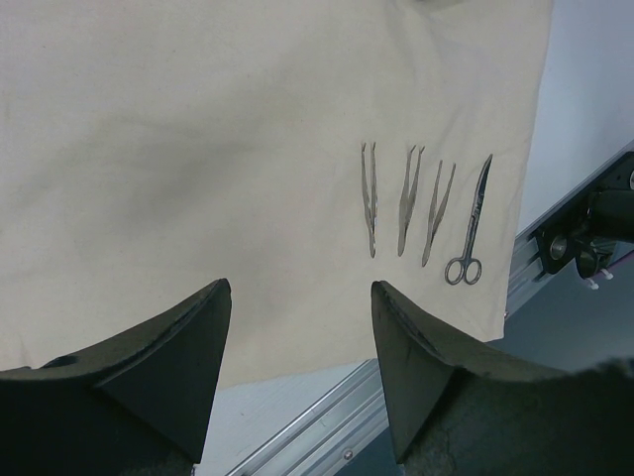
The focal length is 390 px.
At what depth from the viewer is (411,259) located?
37.2 cm

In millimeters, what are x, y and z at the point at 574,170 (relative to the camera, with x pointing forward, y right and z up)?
(458, 308, 86)

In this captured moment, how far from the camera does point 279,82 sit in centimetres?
28.4

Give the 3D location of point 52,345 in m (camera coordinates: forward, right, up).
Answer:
(0.255, -0.174, -0.068)

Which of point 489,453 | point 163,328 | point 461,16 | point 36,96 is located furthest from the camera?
point 461,16

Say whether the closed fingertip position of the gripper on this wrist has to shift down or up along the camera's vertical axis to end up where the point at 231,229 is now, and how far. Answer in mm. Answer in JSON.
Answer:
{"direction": "up", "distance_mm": 27}

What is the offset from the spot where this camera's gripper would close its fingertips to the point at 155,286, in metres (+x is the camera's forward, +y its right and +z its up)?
(0.126, -0.109, -0.014)

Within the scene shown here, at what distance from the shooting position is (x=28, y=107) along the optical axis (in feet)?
0.735

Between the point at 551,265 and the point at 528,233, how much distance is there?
0.196 ft

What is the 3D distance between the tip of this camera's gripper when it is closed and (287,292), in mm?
175

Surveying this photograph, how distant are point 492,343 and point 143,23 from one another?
1.529 ft

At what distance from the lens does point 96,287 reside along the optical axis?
0.259 m

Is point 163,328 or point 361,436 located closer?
point 163,328

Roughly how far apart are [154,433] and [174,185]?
21.3 cm

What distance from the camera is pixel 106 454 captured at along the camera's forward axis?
6.5 centimetres

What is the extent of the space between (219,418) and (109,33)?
0.959 feet

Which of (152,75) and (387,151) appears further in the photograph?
(387,151)

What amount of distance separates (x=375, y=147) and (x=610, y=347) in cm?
53.5

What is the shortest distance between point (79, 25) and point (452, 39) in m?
0.288

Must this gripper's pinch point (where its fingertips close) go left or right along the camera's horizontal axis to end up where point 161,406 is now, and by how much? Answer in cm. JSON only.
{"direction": "left", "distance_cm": 2.8}

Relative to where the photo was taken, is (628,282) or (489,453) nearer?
(489,453)

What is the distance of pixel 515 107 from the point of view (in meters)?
0.390

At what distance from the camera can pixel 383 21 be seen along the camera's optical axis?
0.308 meters

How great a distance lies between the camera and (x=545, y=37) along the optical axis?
388 mm

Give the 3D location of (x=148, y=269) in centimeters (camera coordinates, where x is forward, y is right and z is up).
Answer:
(27.1, -11.7, -1.9)

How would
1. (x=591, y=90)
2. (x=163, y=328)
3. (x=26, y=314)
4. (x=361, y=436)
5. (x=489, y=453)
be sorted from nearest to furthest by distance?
(x=489, y=453), (x=163, y=328), (x=26, y=314), (x=361, y=436), (x=591, y=90)

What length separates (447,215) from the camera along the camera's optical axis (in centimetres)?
38.1
